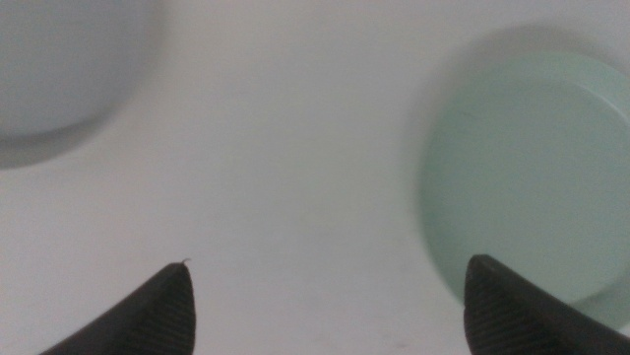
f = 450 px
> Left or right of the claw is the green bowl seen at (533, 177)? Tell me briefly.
Right, I think.
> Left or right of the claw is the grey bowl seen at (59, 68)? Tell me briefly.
Left, I think.
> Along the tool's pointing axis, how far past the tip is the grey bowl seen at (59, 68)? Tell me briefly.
Roughly 175 mm ahead of the tips.
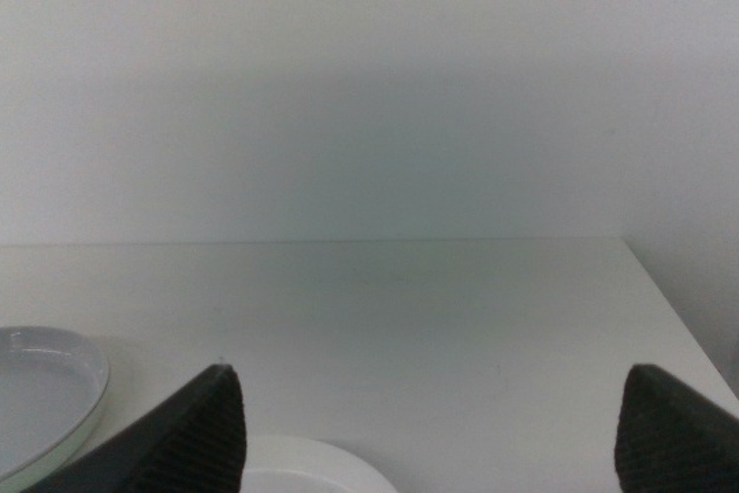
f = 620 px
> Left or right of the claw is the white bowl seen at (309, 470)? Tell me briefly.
Left, I think.
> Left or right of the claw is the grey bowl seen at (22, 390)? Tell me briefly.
Left, I think.
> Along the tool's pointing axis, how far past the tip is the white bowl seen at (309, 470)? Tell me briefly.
Roughly 193 mm ahead of the tips.
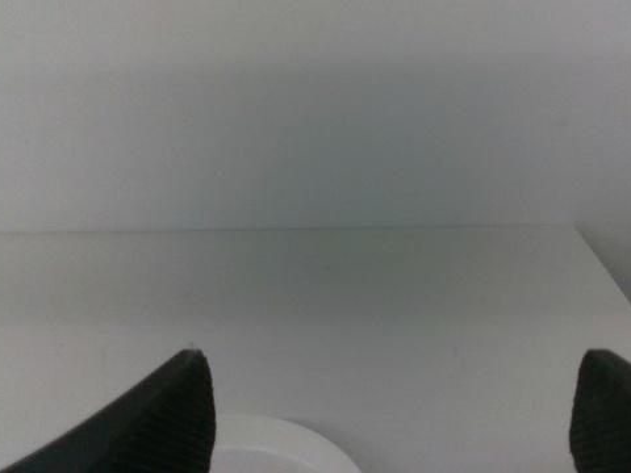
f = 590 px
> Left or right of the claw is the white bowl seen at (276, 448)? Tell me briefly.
Left, I think.
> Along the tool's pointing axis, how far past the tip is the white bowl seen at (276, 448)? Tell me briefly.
Roughly 193 mm ahead of the tips.
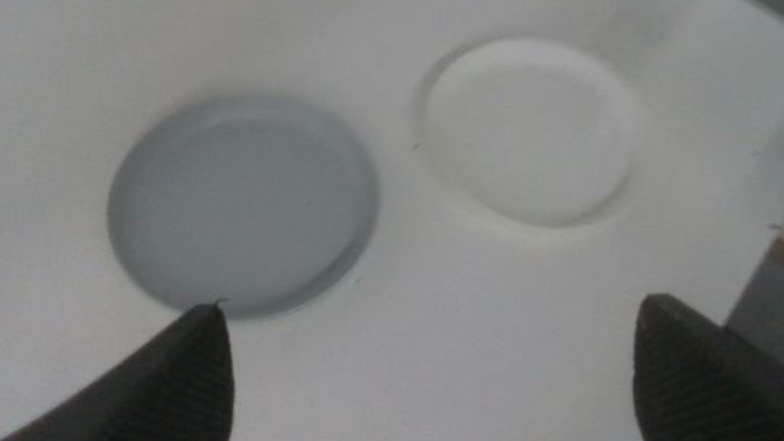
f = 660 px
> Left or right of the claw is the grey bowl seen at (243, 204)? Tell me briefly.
Left, I think.
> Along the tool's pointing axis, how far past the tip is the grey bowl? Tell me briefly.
Roughly 358 mm ahead of the tips.
